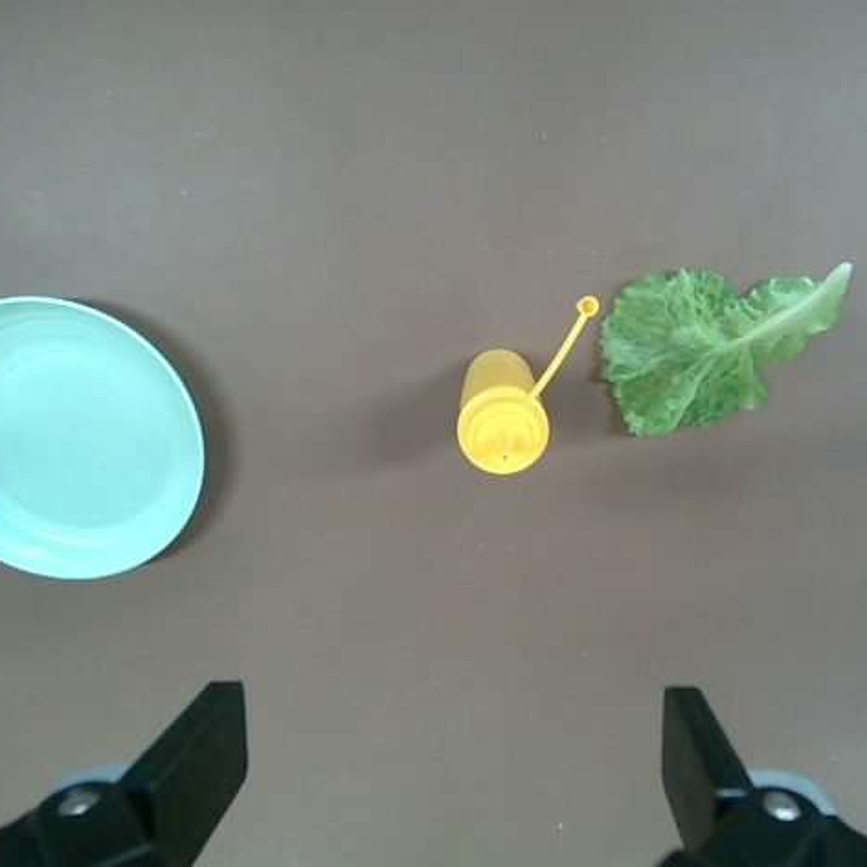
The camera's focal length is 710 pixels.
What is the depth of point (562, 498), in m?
0.531
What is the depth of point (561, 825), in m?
0.615
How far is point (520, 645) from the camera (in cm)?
56.4
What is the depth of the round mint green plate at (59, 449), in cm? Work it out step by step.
Physical size: about 19.9 cm
Edges: (59, 300), (59, 577)
Size in the image = 577 - 300 = 277 px
Depth = focal length * physical size / size in the image = 710 * 19.9 / 277 = 51.0 cm
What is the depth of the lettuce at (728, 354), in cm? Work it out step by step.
Physical size: about 9.4 cm
Edges: (725, 279), (731, 412)
Size in the image = sqrt((731 - 725)^2 + (412 - 279)^2) = 133 px
Depth = focal length * physical size / size in the image = 710 * 9.4 / 133 = 50.2 cm
